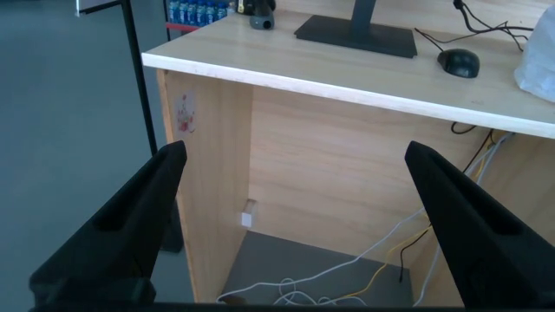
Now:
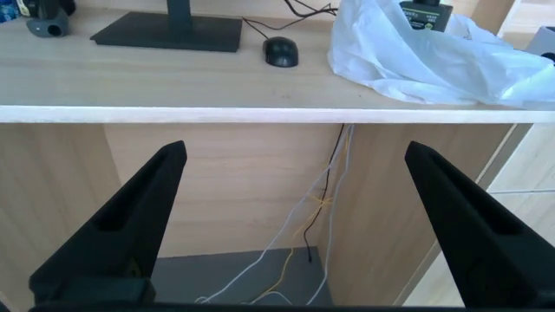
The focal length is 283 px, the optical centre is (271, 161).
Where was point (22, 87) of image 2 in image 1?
[265, 63]
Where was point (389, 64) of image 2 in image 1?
out of view
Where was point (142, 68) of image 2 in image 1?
[340, 61]
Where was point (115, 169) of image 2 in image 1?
[249, 144]
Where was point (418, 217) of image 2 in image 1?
out of view
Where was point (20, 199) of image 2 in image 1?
[204, 151]
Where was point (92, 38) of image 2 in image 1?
[295, 33]
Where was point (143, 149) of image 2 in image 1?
[278, 134]
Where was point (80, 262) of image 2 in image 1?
on the gripper
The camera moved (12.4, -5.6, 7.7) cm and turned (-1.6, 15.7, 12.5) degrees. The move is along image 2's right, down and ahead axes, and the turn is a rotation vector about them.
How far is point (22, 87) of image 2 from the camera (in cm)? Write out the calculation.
Match in image 1: (265, 63)
Lens distortion: small
With the camera's turn undone = (265, 63) rotated by (1.6, -15.7, -12.5) degrees = (161, 61)
Disparity in x = 161 - 22 = 139 px
Pixels from centre = 161 - 271 = -110 px
Depth = (focal length * move right - pixels from centre * move ahead) / disparity = (283 * 12.4 - (-110) * 7.7) / 139 = (3509.2 - (-847)) / 139 = 4356.2 / 139 = 31.3 cm
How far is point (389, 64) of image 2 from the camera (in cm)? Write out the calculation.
Match in image 1: out of view, so can't triangulate
Depth by eye: about 35.6 cm
